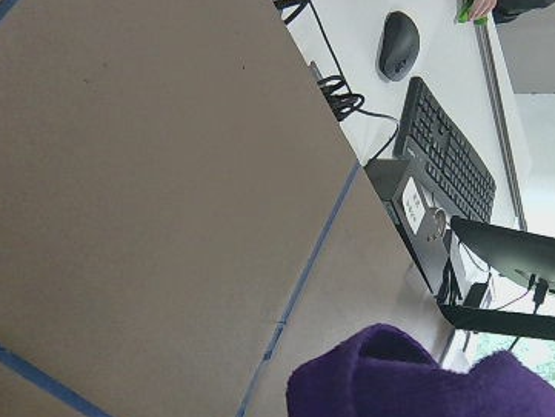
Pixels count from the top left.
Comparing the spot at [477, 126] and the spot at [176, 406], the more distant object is the spot at [477, 126].
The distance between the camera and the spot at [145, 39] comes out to 573 millimeters.
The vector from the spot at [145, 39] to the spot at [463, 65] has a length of 919 millimeters.
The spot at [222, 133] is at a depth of 651 millimeters.
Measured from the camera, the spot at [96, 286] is 545 millimeters away.
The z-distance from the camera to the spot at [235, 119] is 666 millimeters.
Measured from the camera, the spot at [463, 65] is 1359 millimeters away.
